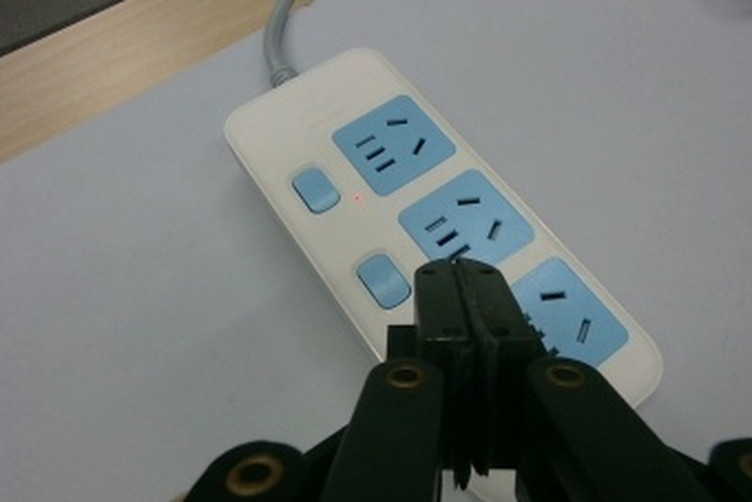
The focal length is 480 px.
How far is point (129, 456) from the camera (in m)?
0.160
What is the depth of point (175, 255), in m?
0.191
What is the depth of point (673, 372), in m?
0.171
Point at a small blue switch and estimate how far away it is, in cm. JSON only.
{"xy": [379, 273], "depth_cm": 15.4}
